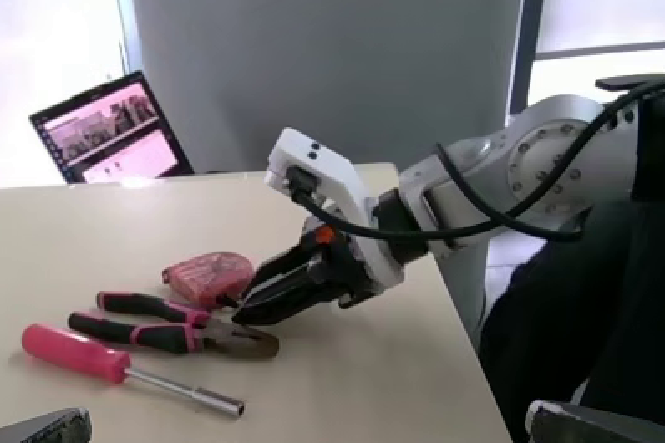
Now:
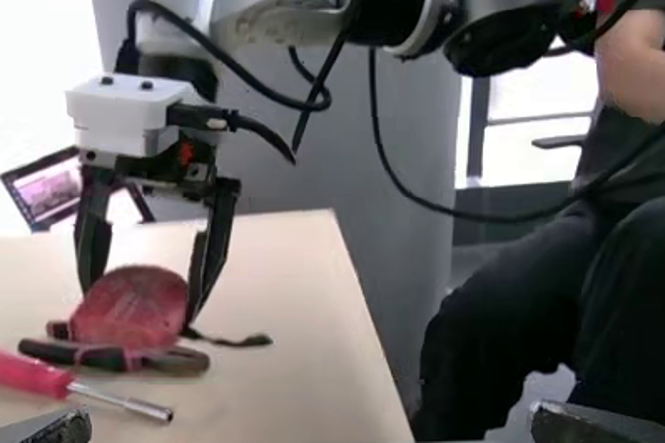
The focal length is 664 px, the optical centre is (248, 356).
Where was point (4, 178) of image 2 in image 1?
[33, 119]
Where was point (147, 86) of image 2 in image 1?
moved
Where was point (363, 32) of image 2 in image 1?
moved
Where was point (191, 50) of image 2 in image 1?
moved
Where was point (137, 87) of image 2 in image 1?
moved
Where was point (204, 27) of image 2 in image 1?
moved
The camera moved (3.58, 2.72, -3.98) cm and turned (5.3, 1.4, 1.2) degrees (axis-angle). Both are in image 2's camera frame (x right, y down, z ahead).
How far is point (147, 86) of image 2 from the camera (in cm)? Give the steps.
Match in image 1: it moved, so can't triangulate
Depth by eye ~ 32.4 cm
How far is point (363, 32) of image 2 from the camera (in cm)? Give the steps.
Match in image 1: it moved, so can't triangulate
Depth by eye ~ 38.4 cm
